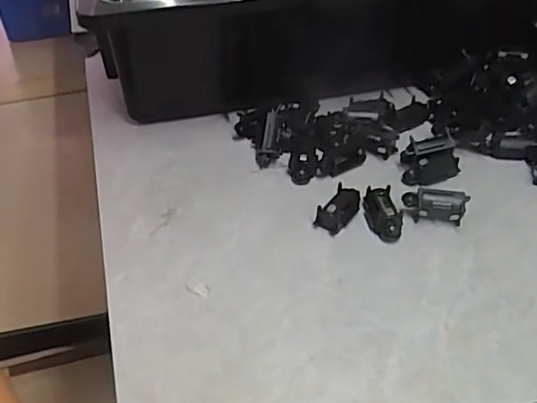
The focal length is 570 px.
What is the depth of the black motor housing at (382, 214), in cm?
32.4
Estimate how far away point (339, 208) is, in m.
0.321
